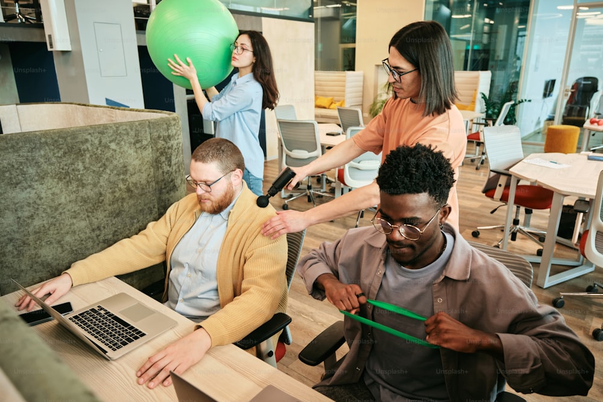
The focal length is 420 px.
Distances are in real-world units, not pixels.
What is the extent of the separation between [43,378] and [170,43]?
1.92 metres

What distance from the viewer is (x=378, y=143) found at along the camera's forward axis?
1.97 m

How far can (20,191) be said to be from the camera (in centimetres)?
143

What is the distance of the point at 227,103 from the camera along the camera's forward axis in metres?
2.62

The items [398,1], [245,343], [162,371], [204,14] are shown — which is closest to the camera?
[162,371]

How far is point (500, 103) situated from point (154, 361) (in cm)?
827

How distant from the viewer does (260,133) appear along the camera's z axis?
22.2ft

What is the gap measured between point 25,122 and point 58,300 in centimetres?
159

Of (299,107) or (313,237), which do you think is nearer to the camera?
(313,237)

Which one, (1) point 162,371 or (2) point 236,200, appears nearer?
(1) point 162,371

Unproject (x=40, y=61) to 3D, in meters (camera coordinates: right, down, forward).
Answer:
(-2.87, -1.53, 4.55)

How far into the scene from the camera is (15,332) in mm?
394

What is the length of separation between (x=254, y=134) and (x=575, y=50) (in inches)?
277

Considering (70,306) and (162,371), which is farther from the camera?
(70,306)

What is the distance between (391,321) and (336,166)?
3.10 feet

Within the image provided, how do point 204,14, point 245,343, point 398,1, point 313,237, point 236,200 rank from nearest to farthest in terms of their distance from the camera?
point 245,343
point 236,200
point 204,14
point 313,237
point 398,1

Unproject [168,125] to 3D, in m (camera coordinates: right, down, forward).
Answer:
(-0.59, -0.34, 1.84)

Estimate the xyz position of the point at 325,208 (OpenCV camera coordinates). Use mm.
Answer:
(94, 30, 1595)

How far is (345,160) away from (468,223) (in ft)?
9.53

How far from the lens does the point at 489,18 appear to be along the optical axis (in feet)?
27.0

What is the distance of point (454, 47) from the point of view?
870 centimetres

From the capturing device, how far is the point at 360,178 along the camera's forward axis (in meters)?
4.17

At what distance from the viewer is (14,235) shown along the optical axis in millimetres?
1457
